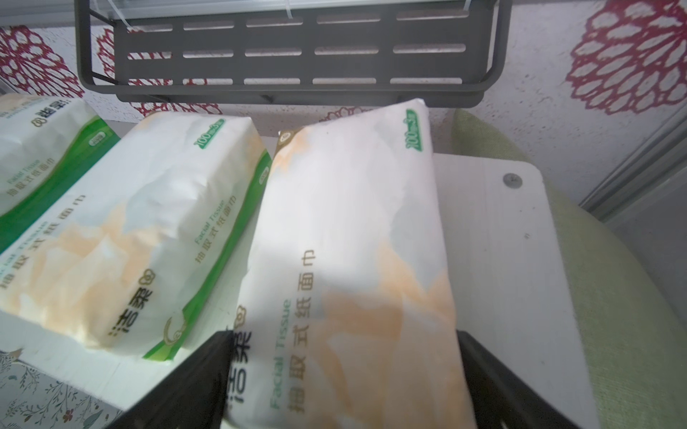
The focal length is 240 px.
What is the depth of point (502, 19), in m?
0.21
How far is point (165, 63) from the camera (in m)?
0.32
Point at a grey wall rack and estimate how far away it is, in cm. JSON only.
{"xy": [378, 54], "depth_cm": 26.7}
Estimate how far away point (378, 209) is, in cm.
9.1
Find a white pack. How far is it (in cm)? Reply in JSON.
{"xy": [111, 270], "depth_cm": 10.4}
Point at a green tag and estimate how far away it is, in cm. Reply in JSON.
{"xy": [204, 140], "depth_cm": 14.6}
